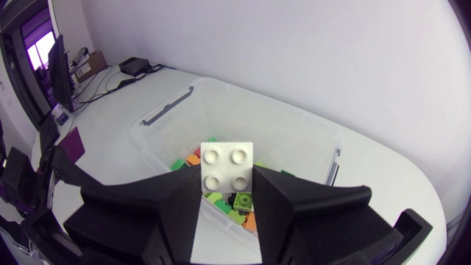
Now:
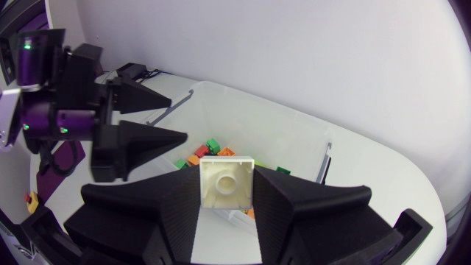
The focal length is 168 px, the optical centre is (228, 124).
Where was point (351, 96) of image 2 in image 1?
[359, 96]
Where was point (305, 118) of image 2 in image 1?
[312, 120]
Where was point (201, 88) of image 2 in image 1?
[201, 85]
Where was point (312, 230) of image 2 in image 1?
on the gripper
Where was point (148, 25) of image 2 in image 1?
[151, 19]
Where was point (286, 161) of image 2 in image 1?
[290, 163]
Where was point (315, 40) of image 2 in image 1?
[323, 37]
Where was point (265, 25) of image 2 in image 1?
[271, 20]
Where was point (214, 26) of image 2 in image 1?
[218, 21]
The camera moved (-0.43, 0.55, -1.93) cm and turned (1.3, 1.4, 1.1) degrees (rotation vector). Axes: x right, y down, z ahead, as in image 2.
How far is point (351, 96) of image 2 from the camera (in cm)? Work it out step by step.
Match in image 1: (359, 96)
Lens distortion: too large to triangulate
Depth by eye: about 39.5 cm
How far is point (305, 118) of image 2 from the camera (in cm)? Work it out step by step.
Match in image 1: (312, 120)
Lens distortion: too large to triangulate
Depth by eye: about 24.4 cm
